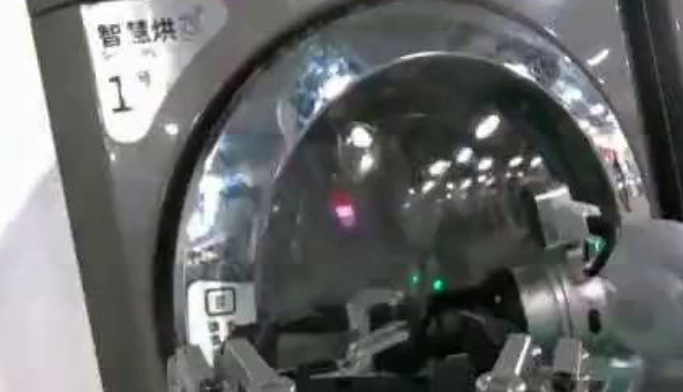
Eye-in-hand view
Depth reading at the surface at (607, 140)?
23.9 in.
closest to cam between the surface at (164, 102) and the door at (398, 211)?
The surface at (164, 102).
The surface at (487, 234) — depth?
22.5 in.
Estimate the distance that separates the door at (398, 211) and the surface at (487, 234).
4.1 in.
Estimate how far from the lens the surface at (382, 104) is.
21.5 in.
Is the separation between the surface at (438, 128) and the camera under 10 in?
No.
